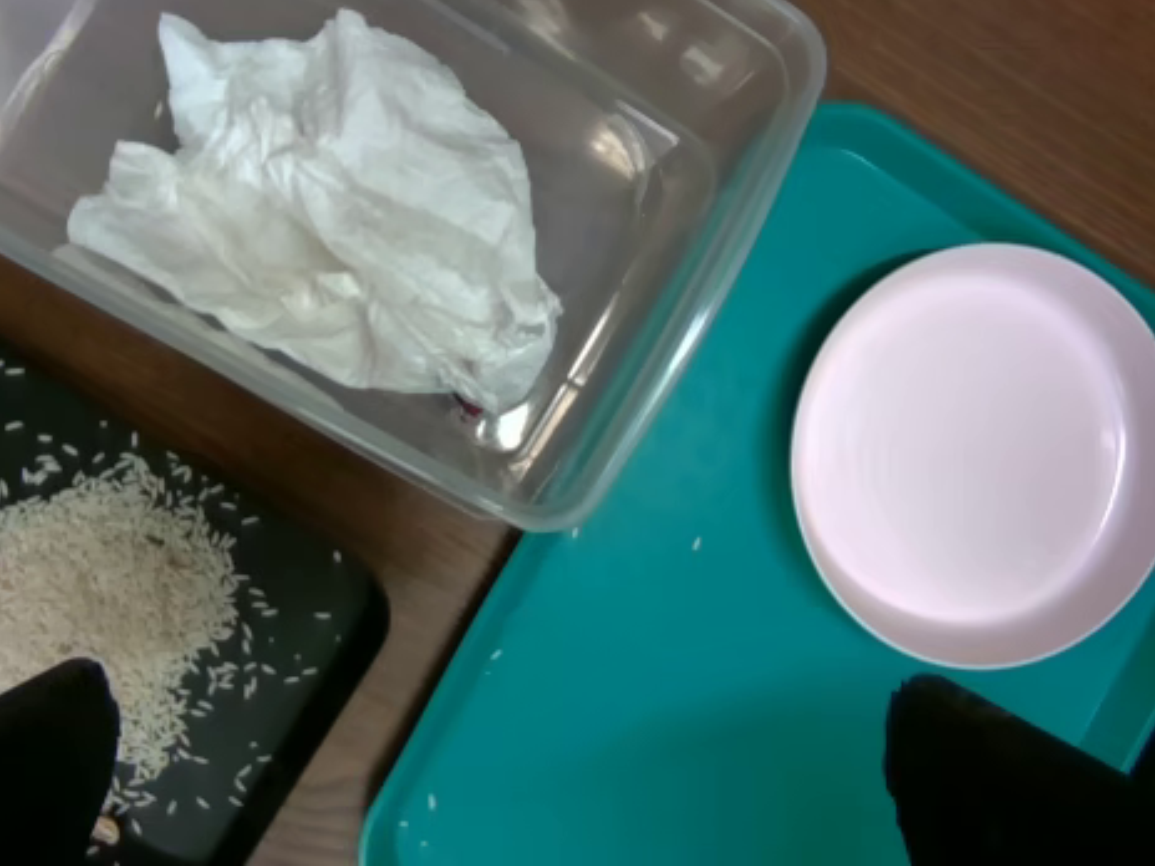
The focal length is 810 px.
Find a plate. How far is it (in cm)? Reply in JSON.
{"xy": [986, 439], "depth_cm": 37.3}
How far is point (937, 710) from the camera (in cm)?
8.6
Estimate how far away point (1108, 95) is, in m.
0.378
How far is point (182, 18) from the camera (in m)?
0.329
